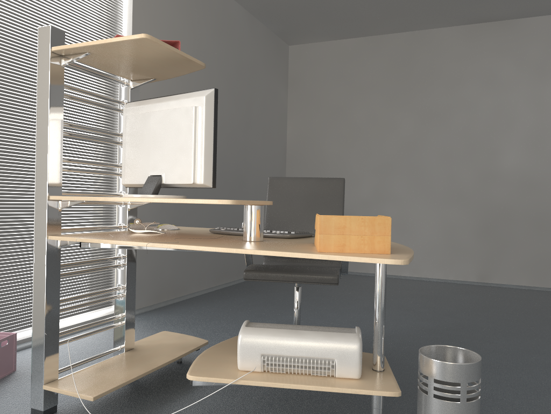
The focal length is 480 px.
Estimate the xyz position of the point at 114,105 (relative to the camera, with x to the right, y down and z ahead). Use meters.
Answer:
(-1.19, -0.75, 3.52)

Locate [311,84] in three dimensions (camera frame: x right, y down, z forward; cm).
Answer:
(47, -161, 628)

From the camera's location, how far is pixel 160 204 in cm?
395

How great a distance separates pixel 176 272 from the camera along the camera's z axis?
418 cm

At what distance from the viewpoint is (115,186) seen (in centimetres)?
356

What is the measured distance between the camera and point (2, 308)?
274 cm

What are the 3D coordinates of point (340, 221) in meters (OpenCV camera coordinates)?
(0.20, 0.05, 1.49)

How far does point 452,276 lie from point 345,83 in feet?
8.86

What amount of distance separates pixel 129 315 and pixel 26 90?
1.53m

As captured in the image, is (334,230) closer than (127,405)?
Yes

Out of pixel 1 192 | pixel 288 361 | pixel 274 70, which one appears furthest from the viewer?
pixel 274 70

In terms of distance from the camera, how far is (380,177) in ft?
19.4

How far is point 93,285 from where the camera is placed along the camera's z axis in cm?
338

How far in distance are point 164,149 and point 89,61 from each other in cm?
53

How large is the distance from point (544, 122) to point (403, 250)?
4.52 meters

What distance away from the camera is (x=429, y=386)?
5.32 feet

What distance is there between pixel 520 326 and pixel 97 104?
10.8 feet

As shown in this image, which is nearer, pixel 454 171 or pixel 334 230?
pixel 334 230

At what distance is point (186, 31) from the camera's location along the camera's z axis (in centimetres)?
422

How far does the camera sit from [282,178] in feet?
9.86

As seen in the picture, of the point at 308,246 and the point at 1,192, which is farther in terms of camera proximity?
the point at 1,192

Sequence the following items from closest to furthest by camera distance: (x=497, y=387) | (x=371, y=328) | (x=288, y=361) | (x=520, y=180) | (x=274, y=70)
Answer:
(x=288, y=361) < (x=497, y=387) < (x=371, y=328) < (x=520, y=180) < (x=274, y=70)

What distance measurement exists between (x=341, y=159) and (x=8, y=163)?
13.6 feet
